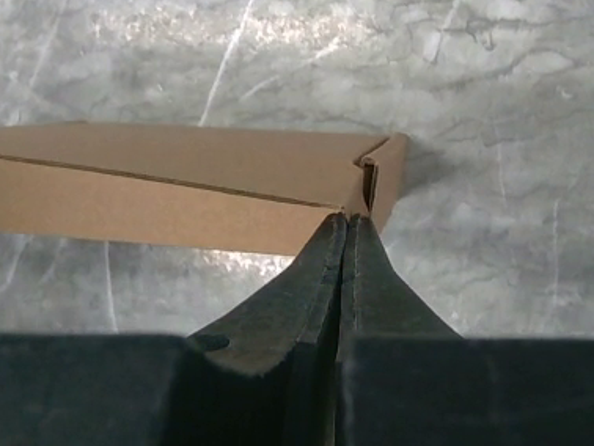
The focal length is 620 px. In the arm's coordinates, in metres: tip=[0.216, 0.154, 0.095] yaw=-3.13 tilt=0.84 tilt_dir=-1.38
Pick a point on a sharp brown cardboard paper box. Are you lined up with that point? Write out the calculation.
Sharp brown cardboard paper box: at (252, 190)
Going straight down, the gripper lands at: (404, 190)
Offset right in the image: about -0.025 m
Offset up in the image: about 0.009 m
Image right, in the arm's axes = (cos(yaw), sin(yaw)) = (cos(-3.13), sin(-3.13)) = (-1.000, -0.012)
Image up, in the arm's axes = (-sin(yaw), cos(yaw)) = (0.012, -1.000)
Move = offset right * image right + offset up * image up = -0.025 * (-1.000, -0.012) + 0.009 * (0.012, -1.000) = (0.025, -0.009) m
Goal = tip + move = (0.216, 0.154) + (0.025, -0.009) = (0.241, 0.145) m
Length of the move = sqrt(0.025^2 + (-0.009)^2) = 0.027 m
Lined up (within 0.02 m)? 0.027 >= 0.02, so no
